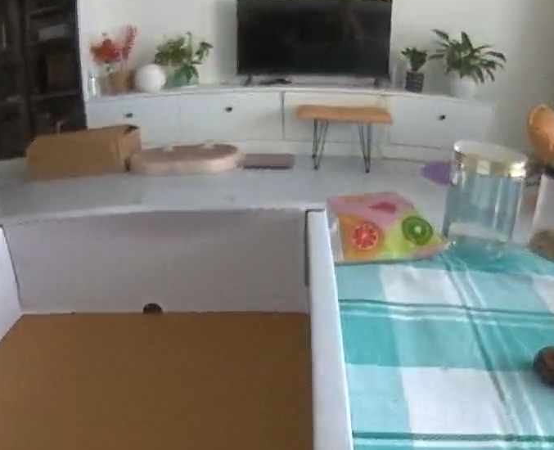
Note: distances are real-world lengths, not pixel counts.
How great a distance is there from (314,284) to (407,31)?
2.777 meters

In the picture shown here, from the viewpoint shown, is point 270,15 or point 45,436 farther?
point 270,15

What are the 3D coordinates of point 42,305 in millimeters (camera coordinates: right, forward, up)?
(-219, 434, -65)

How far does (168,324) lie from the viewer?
426 millimetres

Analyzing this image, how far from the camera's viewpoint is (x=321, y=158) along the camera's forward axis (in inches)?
110.45

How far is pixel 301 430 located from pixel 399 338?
0.145 m

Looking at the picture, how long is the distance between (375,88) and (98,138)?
1522 millimetres

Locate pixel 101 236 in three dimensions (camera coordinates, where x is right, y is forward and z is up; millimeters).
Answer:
(-148, 411, -4)

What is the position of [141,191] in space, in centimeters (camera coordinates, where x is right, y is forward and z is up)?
(-65.8, 242.2, 18.5)

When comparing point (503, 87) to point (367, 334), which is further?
point (503, 87)

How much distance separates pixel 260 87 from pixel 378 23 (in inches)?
29.89

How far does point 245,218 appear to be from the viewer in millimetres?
401

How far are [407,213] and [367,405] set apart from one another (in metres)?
0.280

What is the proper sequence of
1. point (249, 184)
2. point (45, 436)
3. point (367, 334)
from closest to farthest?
point (45, 436)
point (367, 334)
point (249, 184)

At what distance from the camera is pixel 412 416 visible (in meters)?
0.328

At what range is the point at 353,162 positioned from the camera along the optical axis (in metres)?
2.741

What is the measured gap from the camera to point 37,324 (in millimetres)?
425

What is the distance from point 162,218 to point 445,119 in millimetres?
2587

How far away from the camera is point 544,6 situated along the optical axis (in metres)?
2.544

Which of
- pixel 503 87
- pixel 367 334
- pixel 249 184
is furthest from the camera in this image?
pixel 503 87

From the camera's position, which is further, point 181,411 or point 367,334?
point 367,334

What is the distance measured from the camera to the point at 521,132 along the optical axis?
2794 mm

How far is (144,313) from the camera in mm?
433
